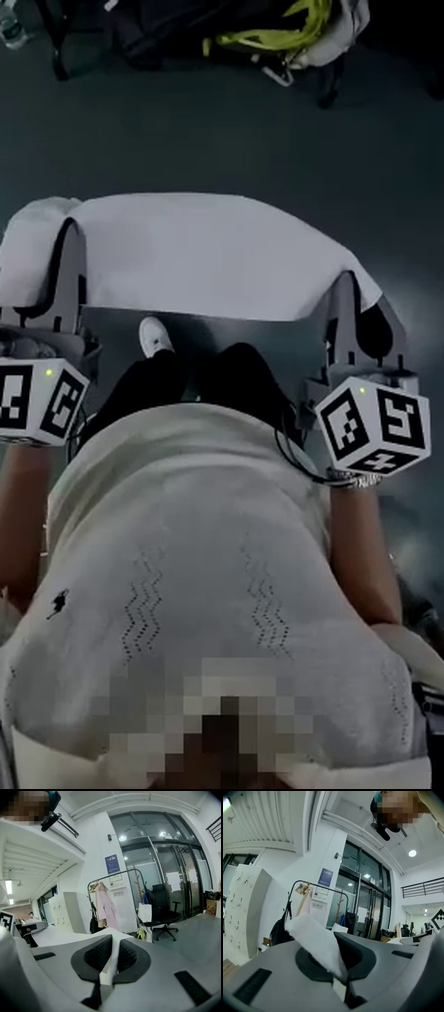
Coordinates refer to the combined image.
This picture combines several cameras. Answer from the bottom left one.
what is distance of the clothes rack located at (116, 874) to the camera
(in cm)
about 110.2 centimetres
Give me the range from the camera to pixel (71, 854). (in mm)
about 1267 millimetres
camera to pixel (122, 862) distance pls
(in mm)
about 1397 millimetres
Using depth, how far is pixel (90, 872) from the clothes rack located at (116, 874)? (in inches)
about 35.2 inches
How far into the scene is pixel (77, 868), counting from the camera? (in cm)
about 177.6 centimetres
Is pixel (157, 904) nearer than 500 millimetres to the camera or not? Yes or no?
no
